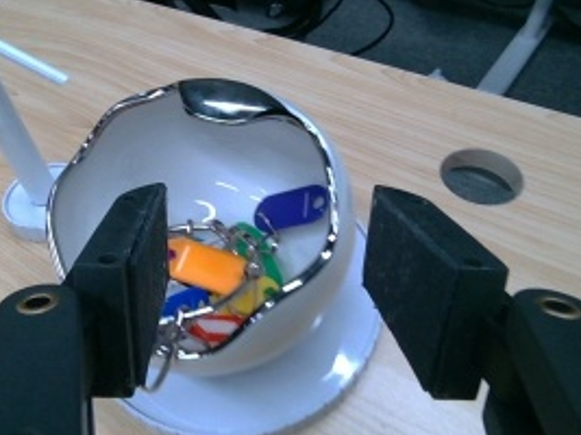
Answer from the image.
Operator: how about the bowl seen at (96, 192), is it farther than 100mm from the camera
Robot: yes
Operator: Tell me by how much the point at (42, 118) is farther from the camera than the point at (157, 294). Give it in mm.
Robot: 283
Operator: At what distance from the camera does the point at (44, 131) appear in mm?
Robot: 364
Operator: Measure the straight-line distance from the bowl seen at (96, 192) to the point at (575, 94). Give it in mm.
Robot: 1462
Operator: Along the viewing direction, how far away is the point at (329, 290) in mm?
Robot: 190
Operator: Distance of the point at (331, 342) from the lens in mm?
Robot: 237
